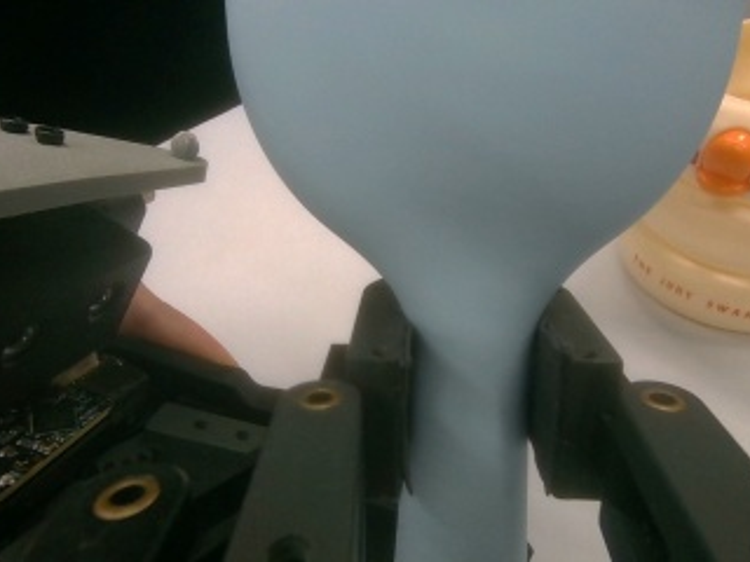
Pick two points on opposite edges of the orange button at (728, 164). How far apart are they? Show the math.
Real size ≈ 2.2 cm
Endpoints: (715, 192), (746, 129)
Size in the image = √((746 - 715)² + (192 - 129)²) = 70 px
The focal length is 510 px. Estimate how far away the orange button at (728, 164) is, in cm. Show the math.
Depth = focal length · real size / size in the image = 510 · 2.2 / 70 = 16.0 cm
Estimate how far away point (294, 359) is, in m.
0.245
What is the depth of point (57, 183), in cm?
8.2
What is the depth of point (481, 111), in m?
0.069
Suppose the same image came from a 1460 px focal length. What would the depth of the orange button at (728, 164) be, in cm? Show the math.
Depth = focal length · real size / size in the image = 1460 · 2.2 / 70 = 45.9 cm
